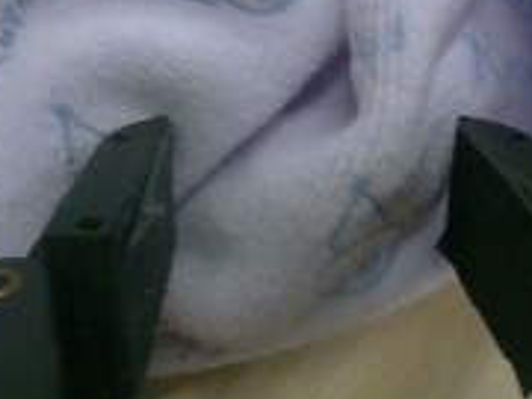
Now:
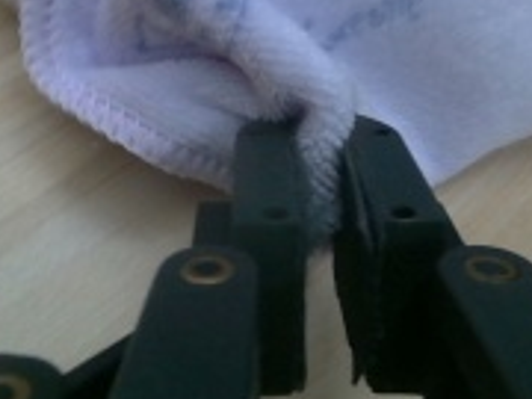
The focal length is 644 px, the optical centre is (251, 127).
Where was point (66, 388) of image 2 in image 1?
on the gripper
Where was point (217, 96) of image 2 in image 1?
hidden
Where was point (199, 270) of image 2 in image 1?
on the gripper
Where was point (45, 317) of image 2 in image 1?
out of view
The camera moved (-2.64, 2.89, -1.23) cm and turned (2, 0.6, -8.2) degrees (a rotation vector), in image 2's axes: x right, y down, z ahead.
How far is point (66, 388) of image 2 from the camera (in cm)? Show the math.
Match in image 1: it moves with the camera, so can't triangulate
Depth ≈ 5.6 cm
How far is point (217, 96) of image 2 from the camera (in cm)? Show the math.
Match in image 1: hidden, so can't triangulate
Depth ≈ 10.2 cm
